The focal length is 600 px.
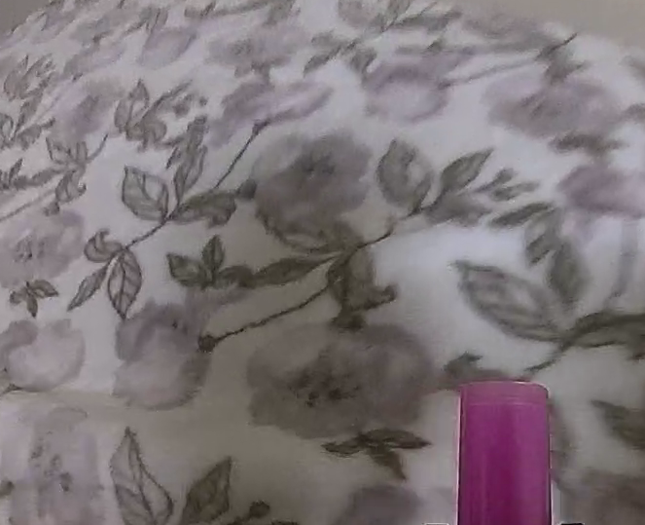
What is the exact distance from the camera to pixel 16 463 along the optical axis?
0.237m

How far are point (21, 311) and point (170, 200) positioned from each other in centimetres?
10.0

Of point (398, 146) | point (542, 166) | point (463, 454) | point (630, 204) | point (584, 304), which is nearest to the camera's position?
point (463, 454)

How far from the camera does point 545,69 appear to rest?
32.7cm

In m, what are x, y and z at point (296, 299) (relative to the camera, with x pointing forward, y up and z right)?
(0.258, -0.016, -0.011)

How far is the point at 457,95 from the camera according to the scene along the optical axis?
323 millimetres

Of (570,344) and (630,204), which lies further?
(630,204)

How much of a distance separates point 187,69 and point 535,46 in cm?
23.1

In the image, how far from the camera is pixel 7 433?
0.244 m

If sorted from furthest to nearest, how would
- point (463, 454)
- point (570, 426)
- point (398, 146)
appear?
point (398, 146) > point (570, 426) > point (463, 454)

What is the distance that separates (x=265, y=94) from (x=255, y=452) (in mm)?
224

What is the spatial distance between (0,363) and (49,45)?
1.185 ft

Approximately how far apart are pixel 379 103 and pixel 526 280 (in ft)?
0.472

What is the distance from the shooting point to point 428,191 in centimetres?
28.1

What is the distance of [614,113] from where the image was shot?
11.63 inches

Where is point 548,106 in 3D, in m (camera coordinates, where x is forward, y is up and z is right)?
(0.306, 0.090, 0.118)

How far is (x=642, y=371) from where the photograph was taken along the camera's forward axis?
0.203 meters

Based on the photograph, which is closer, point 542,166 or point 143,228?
point 542,166

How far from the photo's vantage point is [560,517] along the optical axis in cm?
17.7

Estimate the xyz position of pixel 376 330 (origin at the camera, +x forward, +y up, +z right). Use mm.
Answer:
(240, -27, 22)

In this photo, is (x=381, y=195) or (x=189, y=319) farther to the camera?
(x=381, y=195)

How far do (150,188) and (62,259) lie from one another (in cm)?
6.2

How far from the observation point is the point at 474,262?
25.0cm
